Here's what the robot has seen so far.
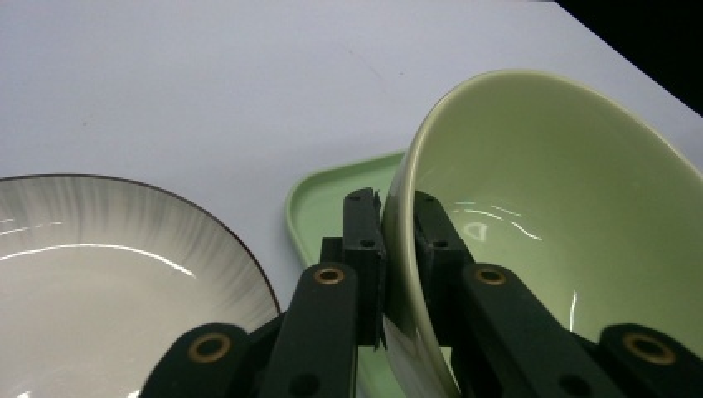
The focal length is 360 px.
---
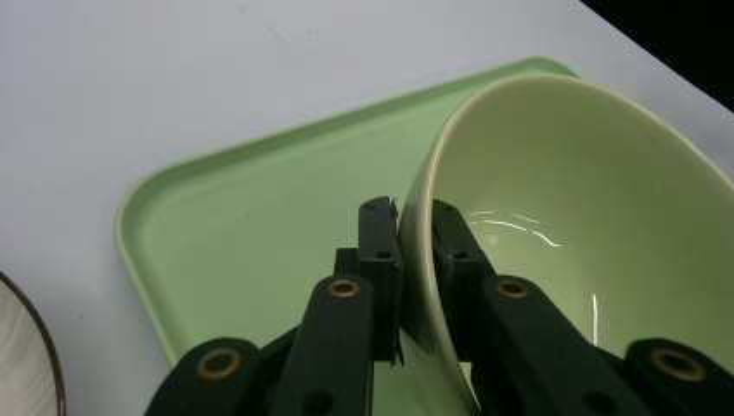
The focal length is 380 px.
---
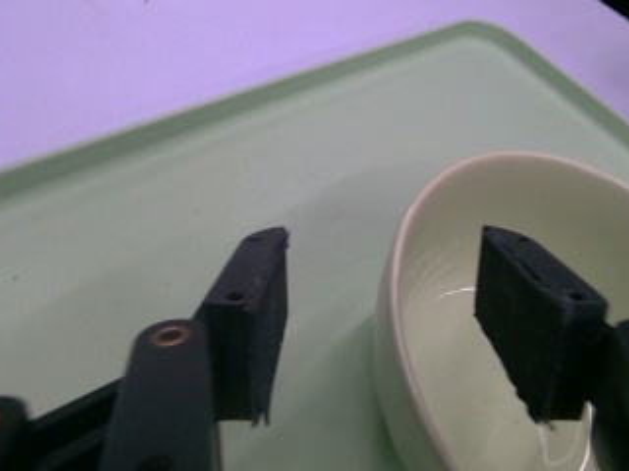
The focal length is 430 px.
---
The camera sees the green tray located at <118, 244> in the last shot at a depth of 15.5 cm.
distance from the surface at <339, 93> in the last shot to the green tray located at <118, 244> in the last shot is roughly 13.7 cm
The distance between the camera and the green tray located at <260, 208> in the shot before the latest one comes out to 18.9 cm.
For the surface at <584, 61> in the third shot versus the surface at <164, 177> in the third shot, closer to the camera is the surface at <164, 177> in the third shot.
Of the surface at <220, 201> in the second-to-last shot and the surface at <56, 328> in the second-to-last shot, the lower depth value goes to the surface at <56, 328> in the second-to-last shot.
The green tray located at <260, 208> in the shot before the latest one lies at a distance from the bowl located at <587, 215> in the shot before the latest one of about 14.4 cm.
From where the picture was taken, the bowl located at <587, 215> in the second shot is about 13.5 cm away.
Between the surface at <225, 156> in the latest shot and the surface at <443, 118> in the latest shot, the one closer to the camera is the surface at <225, 156> in the latest shot.
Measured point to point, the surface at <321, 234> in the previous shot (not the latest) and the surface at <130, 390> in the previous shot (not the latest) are 9.9 cm apart.
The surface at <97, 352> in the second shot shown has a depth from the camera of 13.8 cm.
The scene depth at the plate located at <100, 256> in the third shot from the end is 16.5 cm.
